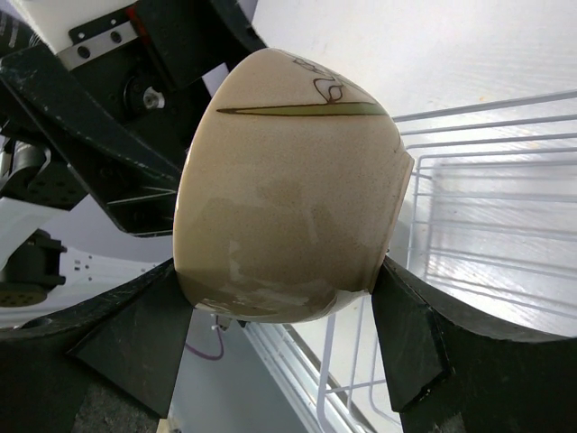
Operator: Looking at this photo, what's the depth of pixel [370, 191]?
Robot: 0.108 m
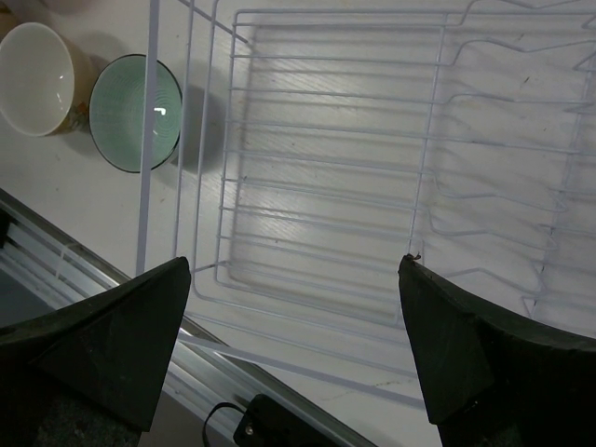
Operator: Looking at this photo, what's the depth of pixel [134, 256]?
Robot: 0.441 m
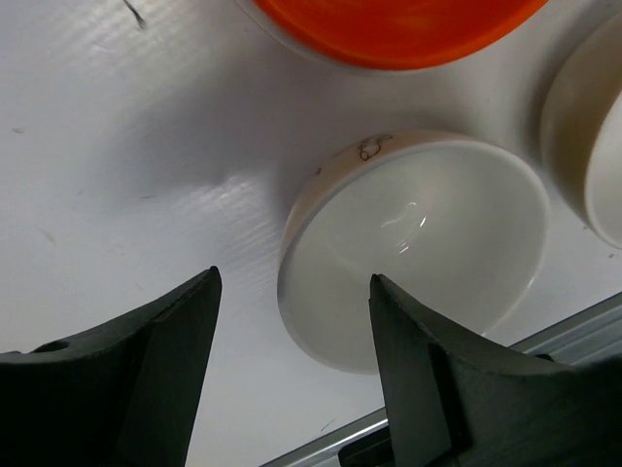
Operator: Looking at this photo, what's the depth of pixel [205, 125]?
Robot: 0.168 m
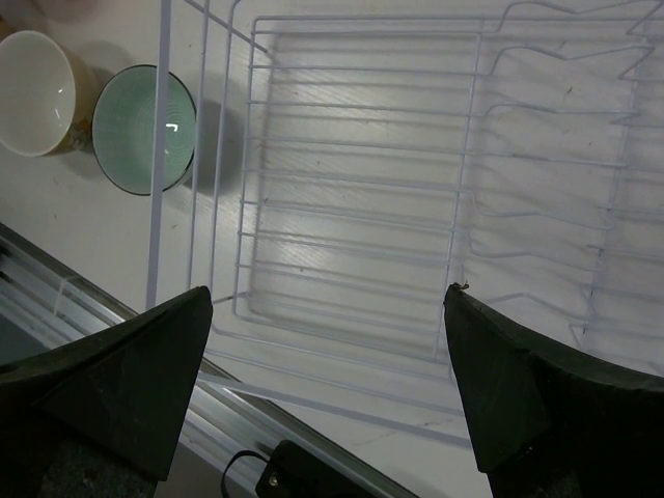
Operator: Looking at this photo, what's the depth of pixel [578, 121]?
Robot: 0.312 m
